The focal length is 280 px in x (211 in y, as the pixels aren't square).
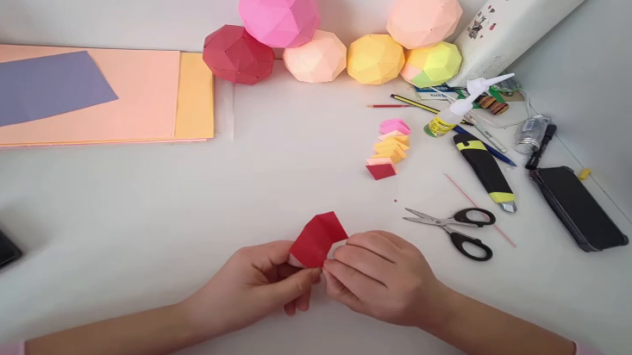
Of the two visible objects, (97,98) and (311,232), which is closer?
(311,232)

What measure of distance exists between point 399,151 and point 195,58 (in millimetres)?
359

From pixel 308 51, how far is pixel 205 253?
0.348 metres

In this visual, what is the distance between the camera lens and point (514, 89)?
49.7 cm

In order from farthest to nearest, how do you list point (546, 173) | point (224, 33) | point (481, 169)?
point (546, 173)
point (481, 169)
point (224, 33)

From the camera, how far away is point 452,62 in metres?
0.397

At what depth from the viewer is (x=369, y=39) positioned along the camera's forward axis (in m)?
0.375

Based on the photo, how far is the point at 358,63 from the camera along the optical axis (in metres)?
0.392

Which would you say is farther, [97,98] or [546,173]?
[546,173]

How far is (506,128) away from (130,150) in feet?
1.829

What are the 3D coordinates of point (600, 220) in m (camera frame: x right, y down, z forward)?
(0.456, 0.090, 0.426)

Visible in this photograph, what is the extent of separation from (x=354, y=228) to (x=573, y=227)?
296 mm

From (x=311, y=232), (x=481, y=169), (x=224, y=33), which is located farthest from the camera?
(x=481, y=169)

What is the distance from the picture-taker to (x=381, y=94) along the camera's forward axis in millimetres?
439

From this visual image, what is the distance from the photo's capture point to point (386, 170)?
0.354 metres

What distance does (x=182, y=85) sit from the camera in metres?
0.387

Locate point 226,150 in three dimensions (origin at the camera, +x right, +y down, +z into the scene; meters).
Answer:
(-0.113, -0.047, 0.355)

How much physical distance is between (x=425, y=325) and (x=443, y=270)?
0.103m

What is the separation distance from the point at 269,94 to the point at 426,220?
1.054ft

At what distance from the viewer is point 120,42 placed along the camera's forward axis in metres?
0.399

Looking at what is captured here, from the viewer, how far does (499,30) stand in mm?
355

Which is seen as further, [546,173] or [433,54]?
[546,173]

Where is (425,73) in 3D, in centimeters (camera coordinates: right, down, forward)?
(17.2, -21.6, 40.9)
